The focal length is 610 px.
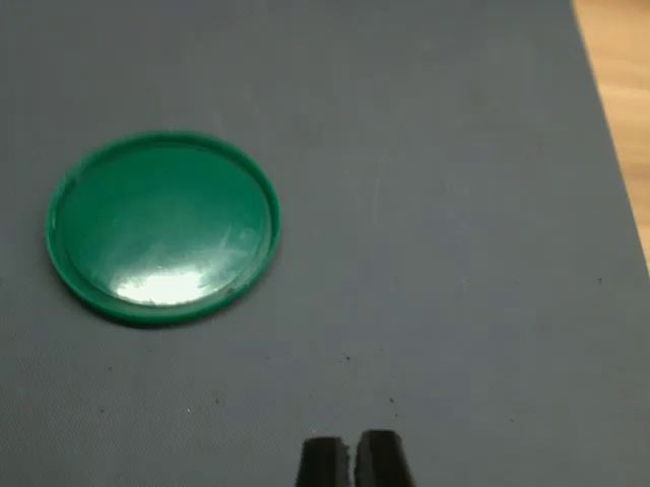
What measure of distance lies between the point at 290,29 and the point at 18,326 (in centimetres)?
20.0

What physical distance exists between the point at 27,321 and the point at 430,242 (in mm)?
159

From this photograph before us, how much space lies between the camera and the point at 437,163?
0.289 metres

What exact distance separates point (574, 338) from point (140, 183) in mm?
188

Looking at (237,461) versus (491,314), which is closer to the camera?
(237,461)

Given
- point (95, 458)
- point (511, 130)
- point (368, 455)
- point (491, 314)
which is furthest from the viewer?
point (511, 130)

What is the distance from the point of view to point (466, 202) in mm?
279

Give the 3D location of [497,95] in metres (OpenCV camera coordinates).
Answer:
(0.088, -0.077, 0.320)

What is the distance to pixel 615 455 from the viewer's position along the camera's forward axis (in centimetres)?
22.4

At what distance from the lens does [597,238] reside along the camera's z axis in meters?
0.277

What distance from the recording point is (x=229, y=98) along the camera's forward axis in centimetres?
29.5

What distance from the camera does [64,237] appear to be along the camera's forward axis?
0.241 m

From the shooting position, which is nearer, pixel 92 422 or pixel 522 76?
pixel 92 422

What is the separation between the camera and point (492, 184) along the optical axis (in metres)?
0.287

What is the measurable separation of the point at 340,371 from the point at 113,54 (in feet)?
0.631

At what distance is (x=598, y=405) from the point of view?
23.3 centimetres

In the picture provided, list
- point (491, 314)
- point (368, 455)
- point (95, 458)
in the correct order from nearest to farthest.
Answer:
point (368, 455) < point (95, 458) < point (491, 314)

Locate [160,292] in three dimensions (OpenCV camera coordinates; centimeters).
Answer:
(-6.2, 1.8, 23.3)

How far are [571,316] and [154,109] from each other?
0.204 metres

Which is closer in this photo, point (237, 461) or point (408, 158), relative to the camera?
point (237, 461)

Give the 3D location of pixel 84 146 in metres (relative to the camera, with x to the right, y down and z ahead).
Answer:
(-0.105, -0.043, 0.269)

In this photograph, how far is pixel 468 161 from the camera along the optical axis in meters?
0.292

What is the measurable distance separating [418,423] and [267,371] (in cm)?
5.7
